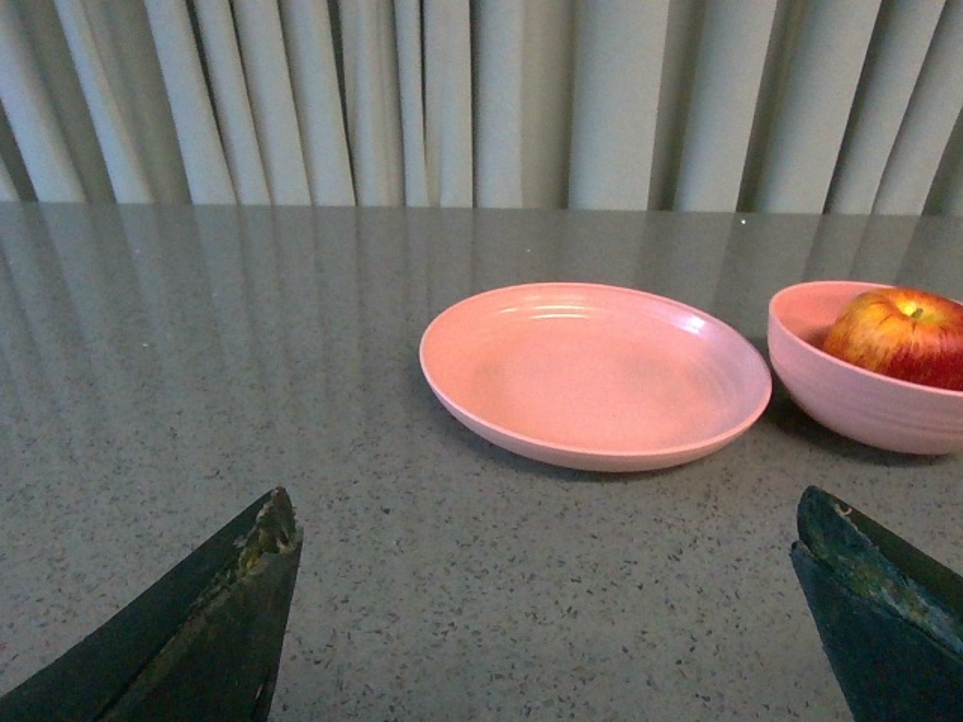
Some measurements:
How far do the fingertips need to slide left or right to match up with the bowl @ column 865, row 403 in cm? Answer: Something like 16.8 cm right.
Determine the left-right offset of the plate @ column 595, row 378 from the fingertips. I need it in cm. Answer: 6.0 cm right, roughly.
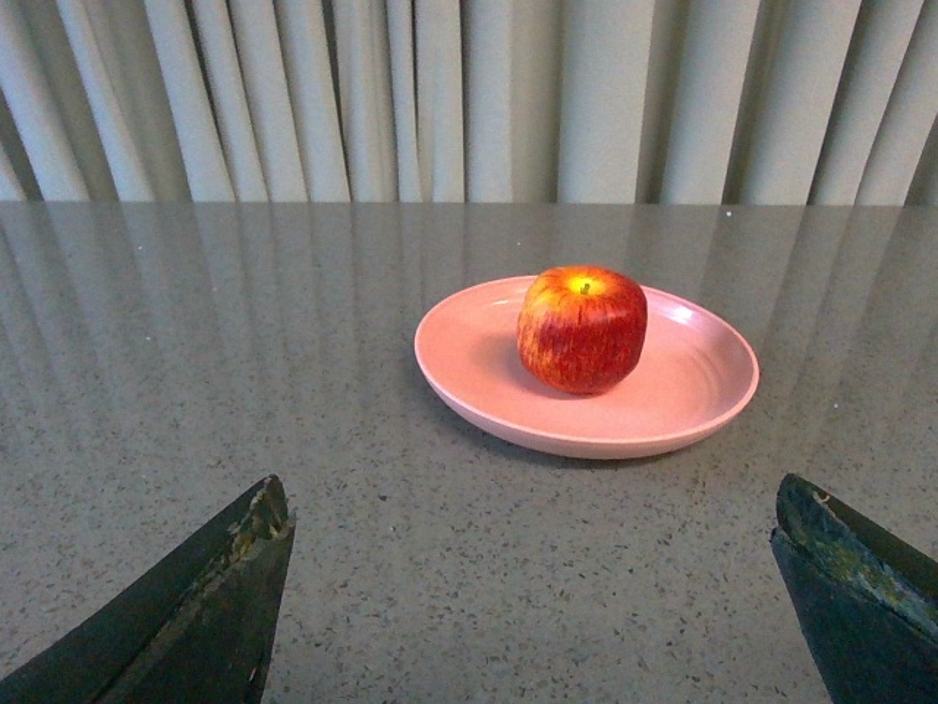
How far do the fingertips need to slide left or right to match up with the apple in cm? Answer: Something like 4.8 cm right.
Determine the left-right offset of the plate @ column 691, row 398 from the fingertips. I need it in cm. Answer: 11.7 cm right, roughly.
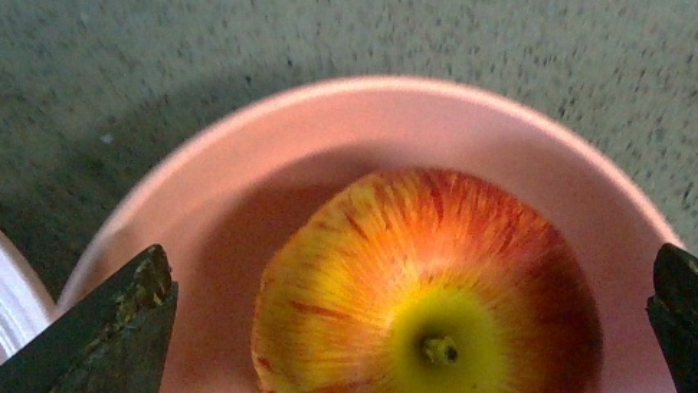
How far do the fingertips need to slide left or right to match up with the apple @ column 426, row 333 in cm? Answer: Something like 0.4 cm right.
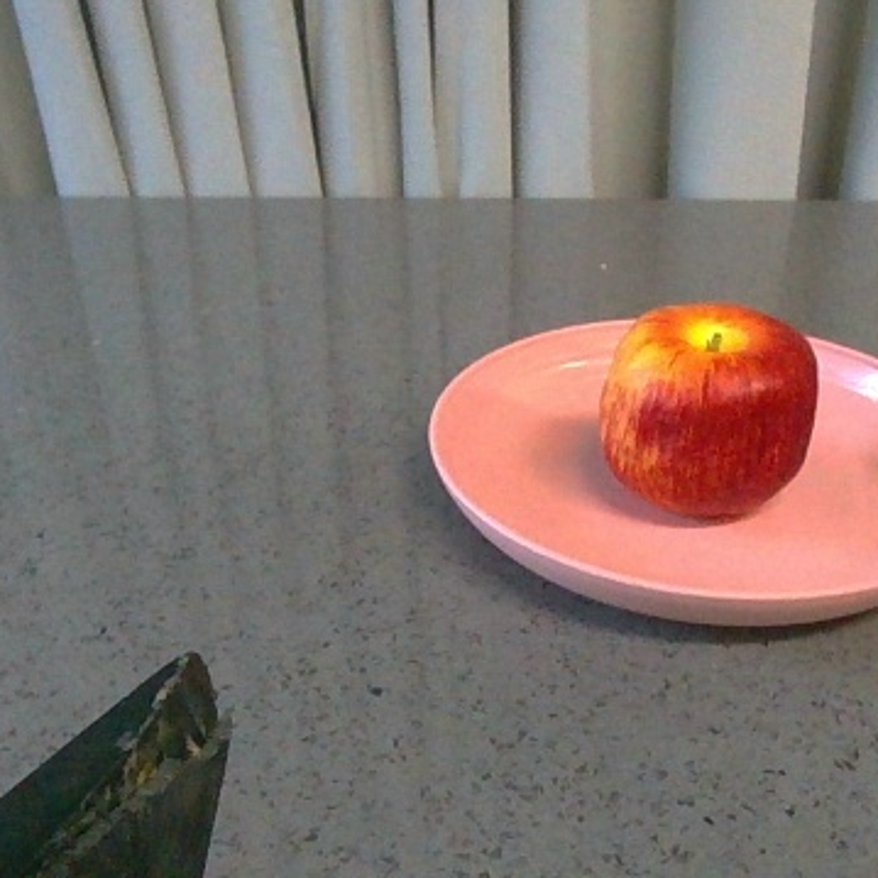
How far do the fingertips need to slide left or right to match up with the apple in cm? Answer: Something like 4.8 cm right.
